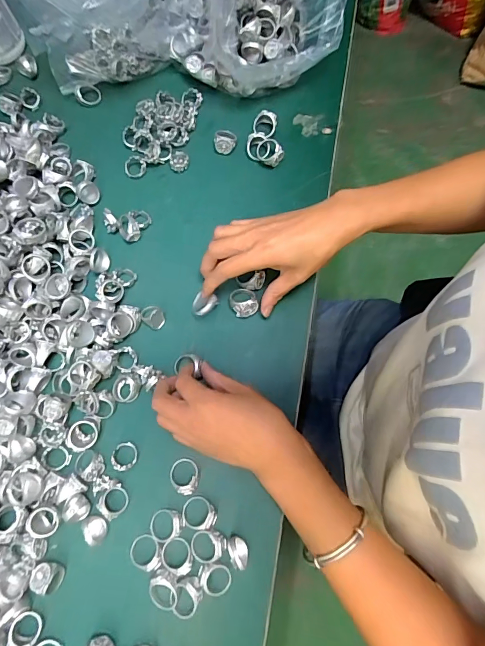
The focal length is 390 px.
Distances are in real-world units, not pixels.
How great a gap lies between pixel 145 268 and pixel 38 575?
28.9 cm

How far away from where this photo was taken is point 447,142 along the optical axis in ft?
4.298

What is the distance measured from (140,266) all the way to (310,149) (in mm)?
239

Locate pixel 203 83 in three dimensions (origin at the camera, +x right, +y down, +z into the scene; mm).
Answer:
(-47, -289, 460)

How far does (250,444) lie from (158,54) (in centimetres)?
47.0

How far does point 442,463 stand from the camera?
21.4 cm

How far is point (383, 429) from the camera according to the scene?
13.64 inches

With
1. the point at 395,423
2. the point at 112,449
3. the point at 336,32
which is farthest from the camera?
the point at 336,32

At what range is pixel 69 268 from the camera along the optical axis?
39.4cm

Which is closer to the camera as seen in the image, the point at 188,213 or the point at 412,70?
the point at 188,213

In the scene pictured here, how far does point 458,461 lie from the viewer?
20.6 cm

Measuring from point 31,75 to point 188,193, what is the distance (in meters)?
0.266

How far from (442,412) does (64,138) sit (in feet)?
1.586

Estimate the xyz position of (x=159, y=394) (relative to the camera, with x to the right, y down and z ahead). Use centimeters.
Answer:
(-7.3, 6.2, 33.7)

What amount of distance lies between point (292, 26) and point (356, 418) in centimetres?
47.2

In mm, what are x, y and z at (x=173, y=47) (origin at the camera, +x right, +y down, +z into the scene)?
(-84, -331, 456)

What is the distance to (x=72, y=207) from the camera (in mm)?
425

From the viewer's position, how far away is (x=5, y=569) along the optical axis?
326 mm

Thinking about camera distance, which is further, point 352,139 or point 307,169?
point 352,139

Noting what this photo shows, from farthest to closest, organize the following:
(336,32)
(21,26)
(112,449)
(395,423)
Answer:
(21,26) → (336,32) → (112,449) → (395,423)

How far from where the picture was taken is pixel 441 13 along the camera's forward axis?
1.416m

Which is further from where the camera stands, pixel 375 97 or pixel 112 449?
pixel 375 97

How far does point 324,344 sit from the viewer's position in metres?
0.512
